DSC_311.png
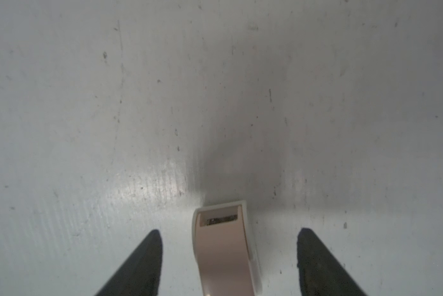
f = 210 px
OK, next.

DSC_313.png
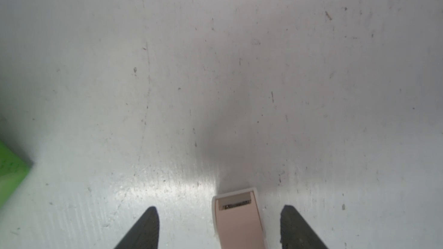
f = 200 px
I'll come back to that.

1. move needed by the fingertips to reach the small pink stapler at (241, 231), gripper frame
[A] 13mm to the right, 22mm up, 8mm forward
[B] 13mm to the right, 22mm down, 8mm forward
[B] 13mm to the right, 22mm down, 8mm forward
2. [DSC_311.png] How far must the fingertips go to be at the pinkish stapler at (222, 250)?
6mm
